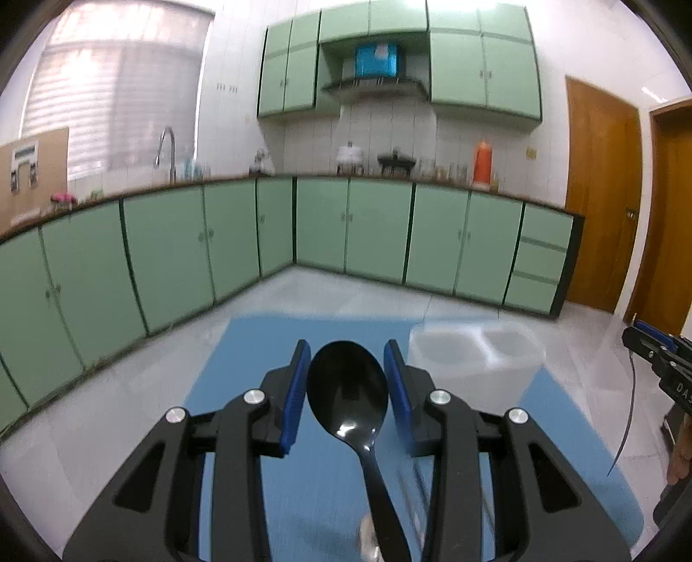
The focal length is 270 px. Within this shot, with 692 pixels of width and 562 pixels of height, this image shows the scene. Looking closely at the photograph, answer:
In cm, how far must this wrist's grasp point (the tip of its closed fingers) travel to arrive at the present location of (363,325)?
36.2

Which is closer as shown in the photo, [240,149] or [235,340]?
[235,340]

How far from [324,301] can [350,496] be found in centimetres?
150.6

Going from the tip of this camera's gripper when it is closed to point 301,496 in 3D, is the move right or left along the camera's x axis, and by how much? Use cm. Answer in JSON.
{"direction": "left", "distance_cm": 4.4}

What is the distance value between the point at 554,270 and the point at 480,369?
66.94 inches

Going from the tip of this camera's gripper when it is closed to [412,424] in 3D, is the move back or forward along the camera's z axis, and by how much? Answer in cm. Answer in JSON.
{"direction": "back", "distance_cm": 6.4}

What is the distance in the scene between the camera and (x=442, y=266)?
1716mm

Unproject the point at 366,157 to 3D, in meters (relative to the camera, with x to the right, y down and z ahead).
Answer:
(0.161, -1.141, 2.184)

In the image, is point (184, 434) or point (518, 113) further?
point (518, 113)

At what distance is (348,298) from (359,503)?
156.5 centimetres

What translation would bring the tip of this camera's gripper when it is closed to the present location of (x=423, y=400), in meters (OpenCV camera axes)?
(0.024, 0.001, -0.055)

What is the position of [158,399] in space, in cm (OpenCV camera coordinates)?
(-76.8, 46.4, 80.3)

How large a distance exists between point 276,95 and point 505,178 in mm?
2061

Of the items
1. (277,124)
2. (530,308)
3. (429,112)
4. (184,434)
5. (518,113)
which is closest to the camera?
(184,434)

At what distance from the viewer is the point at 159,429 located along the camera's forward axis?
0.05 m

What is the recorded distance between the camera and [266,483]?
0.20 m

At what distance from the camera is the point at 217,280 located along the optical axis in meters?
1.46

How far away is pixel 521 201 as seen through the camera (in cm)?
133.0

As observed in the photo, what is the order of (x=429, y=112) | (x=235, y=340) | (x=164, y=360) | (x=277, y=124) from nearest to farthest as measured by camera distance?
(x=235, y=340) → (x=164, y=360) → (x=429, y=112) → (x=277, y=124)

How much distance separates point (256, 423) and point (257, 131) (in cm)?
260.9

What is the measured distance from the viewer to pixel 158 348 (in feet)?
3.56

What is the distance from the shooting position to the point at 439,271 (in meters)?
1.74

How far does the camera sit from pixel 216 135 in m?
1.69

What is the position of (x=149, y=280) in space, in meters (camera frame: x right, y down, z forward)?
(-0.978, -0.023, 1.047)

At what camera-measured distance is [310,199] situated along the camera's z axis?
77.44 inches

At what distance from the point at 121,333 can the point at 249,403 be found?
1.39 m
